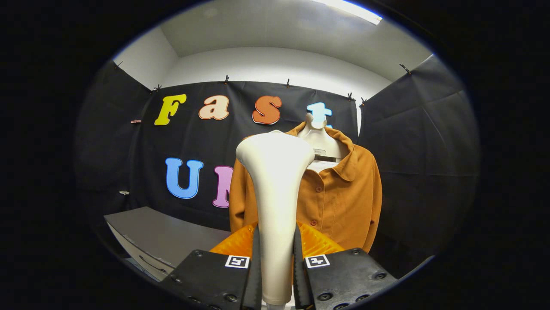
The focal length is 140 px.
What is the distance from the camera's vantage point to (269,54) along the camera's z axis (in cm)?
101.6

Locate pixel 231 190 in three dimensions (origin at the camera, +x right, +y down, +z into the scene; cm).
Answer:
(-11.6, 8.6, 32.7)

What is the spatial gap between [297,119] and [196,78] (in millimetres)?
1004

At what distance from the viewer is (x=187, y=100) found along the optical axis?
0.84 metres

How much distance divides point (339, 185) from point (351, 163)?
7.1cm

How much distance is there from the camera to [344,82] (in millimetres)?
1061

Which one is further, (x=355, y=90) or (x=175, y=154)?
(x=355, y=90)

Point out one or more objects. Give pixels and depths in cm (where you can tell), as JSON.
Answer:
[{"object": "orange-brown buttoned jacket", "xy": [343, 198], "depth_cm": 32.0}, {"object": "white mannequin bust", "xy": [319, 136], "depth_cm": 37.1}, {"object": "cream-white garment steamer", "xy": [275, 181], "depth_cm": 11.8}, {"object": "grey table", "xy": [159, 234]}]

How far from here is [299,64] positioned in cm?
103.2

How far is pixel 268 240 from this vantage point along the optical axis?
10.0 cm

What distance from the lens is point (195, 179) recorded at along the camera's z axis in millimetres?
830

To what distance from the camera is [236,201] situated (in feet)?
1.03

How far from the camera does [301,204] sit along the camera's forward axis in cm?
31.9

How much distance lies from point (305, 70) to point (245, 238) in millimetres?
1398

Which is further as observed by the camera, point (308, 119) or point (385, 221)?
point (385, 221)

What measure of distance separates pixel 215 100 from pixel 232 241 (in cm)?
106.0

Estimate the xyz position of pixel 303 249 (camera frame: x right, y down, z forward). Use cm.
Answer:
(1.8, 7.3, 8.2)

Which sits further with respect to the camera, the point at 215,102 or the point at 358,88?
the point at 358,88
